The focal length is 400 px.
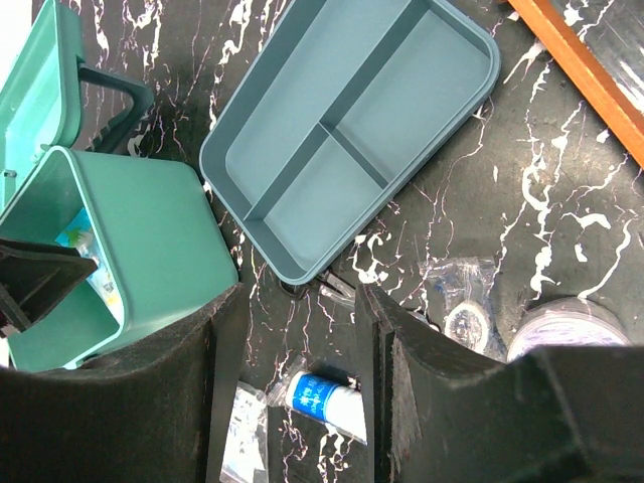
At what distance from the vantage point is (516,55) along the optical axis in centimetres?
24.1

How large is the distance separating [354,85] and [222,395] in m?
0.239

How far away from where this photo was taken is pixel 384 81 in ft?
0.929

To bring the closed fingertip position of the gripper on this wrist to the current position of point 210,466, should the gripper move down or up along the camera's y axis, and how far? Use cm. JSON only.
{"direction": "down", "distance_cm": 3.7}

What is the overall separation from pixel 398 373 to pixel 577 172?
21.9 centimetres

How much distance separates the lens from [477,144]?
0.258 m

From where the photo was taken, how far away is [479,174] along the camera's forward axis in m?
0.260

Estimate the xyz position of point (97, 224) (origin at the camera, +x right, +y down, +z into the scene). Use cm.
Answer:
(-16.3, -1.5, 28.4)

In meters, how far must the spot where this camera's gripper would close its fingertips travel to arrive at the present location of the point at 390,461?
0.077

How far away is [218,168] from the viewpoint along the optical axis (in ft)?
1.190

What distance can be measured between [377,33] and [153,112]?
10.43 inches

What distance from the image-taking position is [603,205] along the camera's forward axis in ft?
0.742

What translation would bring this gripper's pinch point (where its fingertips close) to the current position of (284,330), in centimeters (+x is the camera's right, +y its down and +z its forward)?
(-2.7, 6.1, 21.2)

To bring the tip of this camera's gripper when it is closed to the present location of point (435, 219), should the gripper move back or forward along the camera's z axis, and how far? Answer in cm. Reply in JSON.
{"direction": "forward", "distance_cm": 12.9}

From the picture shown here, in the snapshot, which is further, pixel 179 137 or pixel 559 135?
pixel 179 137

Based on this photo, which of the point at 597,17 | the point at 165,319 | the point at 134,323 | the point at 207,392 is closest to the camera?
the point at 207,392

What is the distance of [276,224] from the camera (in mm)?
344

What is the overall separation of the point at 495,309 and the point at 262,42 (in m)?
0.286

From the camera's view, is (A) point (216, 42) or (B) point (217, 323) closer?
(B) point (217, 323)

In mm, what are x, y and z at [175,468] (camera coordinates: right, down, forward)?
(-28, 42, 74)

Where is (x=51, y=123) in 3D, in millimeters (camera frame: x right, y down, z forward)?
(-294, -132, 424)

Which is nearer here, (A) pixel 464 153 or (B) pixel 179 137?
(A) pixel 464 153

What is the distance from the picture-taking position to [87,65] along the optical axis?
0.345m

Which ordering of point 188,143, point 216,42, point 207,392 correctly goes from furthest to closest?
point 188,143 → point 216,42 → point 207,392

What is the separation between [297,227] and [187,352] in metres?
0.255

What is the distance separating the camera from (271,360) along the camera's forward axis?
0.375m

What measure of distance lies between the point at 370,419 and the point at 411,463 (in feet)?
0.127
